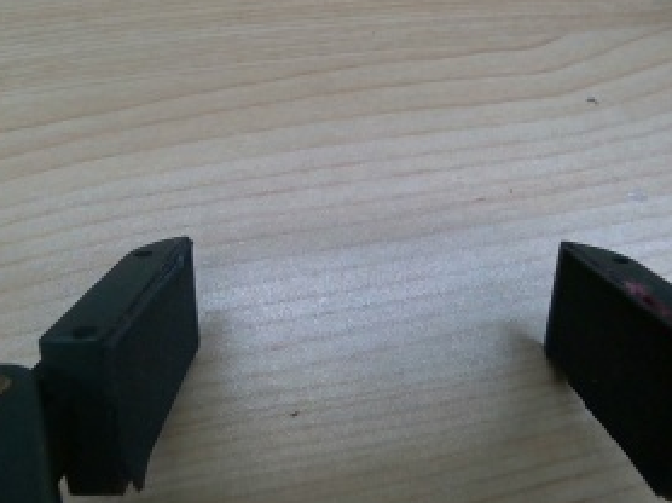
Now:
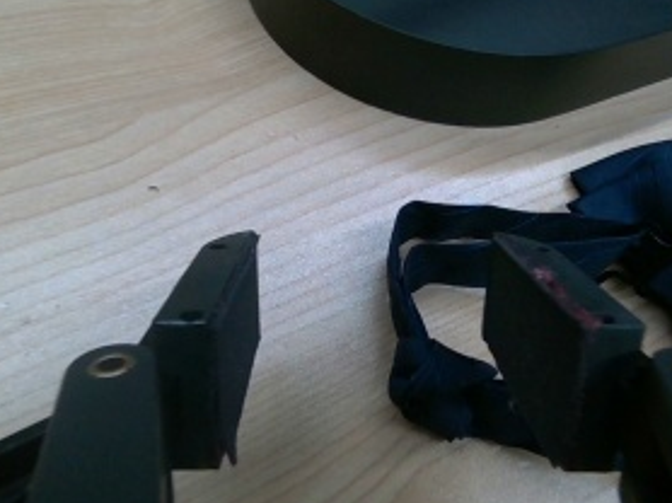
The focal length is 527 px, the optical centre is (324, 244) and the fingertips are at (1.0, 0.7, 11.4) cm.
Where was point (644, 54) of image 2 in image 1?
out of view
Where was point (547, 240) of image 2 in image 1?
out of view
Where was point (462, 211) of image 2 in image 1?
out of view
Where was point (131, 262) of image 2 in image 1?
[580, 164]
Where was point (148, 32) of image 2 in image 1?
out of view
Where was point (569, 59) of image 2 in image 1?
out of view
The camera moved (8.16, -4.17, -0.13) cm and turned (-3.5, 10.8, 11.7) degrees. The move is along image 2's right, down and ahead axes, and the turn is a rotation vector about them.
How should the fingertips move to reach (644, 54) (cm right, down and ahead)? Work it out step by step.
Match in image 1: out of view, so can't triangulate
Depth ≈ 15.5 cm
Right of the camera = (x - centre x) × depth / focal length = (644 - 324) × 15.5 / 527 = 9.4 cm
Down from the camera = (y - centre y) × depth / focal length = (54 - 244) × 15.5 / 527 = -5.6 cm
Offset = (right, down, depth) - fingertips = (9.4, -5.6, 15.5) - (1.0, 0.7, 11.4) = (8.4, -6.3, 4.1) cm
Between the fingers? no
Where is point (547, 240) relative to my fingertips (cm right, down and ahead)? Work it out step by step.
Match in image 1: out of view, so can't triangulate
Depth ≈ 13.9 cm
Right of the camera = (x - centre x) × depth / focal length = (547 - 324) × 13.9 / 527 = 5.9 cm
Down from the camera = (y - centre y) × depth / focal length = (240 - 244) × 13.9 / 527 = -0.1 cm
Offset = (right, down, depth) - fingertips = (5.9, -0.1, 13.9) - (1.0, 0.7, 11.4) = (4.9, -0.8, 2.5) cm
Between the fingers? no
